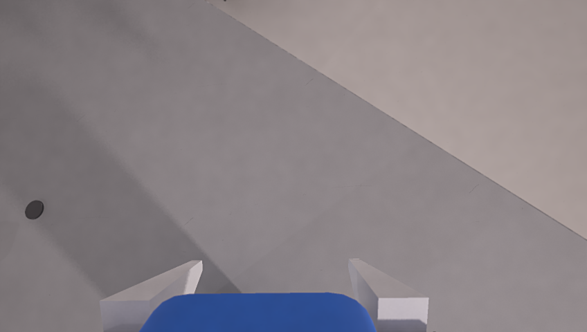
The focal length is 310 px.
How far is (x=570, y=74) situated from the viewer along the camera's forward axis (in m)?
1.180

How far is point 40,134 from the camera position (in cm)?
31.7

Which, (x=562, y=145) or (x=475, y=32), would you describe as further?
(x=475, y=32)

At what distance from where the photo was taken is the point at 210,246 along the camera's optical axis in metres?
0.259

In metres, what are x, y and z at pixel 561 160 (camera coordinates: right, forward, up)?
(0.948, 1.096, 0.018)

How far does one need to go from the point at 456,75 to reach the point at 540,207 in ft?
1.883

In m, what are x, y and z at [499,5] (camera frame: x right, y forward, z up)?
(0.867, 1.306, 0.675)

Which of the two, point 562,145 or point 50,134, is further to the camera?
point 562,145

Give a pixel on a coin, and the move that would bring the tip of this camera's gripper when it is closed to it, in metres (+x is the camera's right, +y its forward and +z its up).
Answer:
[34, 209], offset (-0.234, 0.144, 0.005)

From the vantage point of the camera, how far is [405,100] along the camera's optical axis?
48.99 inches

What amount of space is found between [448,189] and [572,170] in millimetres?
1194

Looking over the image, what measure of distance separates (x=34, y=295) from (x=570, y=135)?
4.931 feet

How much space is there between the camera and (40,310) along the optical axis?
264 millimetres

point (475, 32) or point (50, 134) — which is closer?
point (50, 134)

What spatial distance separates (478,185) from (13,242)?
0.409 m

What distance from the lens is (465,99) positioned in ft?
3.972

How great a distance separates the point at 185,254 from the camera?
260mm

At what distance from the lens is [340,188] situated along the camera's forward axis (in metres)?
0.257
